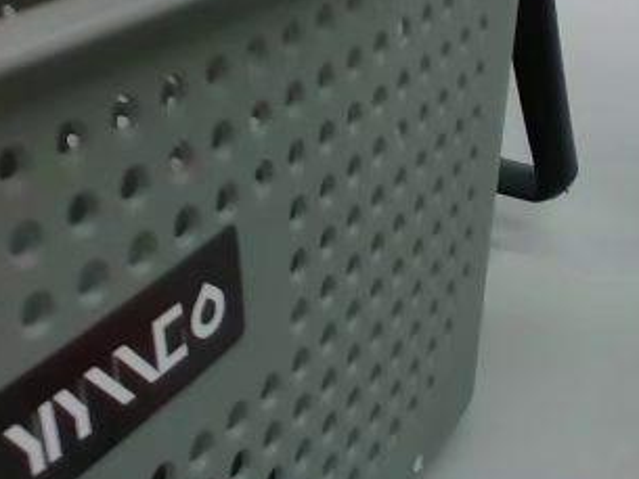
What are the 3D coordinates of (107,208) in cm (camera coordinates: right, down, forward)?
(-2.8, -0.4, 17.3)

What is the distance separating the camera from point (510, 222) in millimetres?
459

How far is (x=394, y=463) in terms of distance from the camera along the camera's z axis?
28.7 centimetres

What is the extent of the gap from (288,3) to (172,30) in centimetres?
3.0

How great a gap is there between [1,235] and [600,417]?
0.758 feet

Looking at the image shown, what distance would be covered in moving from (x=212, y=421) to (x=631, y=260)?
0.26 meters

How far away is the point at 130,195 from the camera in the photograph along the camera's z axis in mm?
177

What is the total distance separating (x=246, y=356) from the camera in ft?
0.70

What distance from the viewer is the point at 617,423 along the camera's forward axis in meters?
0.35

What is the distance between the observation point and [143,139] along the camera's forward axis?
17.6 cm

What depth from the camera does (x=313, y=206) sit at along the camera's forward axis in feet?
0.73

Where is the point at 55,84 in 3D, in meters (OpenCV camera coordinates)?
(-0.032, -0.019, 0.158)

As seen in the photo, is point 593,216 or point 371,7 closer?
point 371,7

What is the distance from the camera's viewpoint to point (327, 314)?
0.24m

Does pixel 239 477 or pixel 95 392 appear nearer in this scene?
pixel 95 392

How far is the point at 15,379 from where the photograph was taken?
0.17 meters

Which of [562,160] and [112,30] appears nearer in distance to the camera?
[112,30]

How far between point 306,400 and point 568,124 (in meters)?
0.21

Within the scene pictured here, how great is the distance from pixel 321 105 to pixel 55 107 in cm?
6.6

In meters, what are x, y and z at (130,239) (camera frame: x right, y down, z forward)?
(-0.026, 0.000, 0.179)

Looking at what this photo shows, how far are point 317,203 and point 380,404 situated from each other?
0.06m

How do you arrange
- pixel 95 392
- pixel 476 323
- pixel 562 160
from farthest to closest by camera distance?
pixel 562 160, pixel 476 323, pixel 95 392

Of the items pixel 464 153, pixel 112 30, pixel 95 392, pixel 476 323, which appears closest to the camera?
pixel 112 30
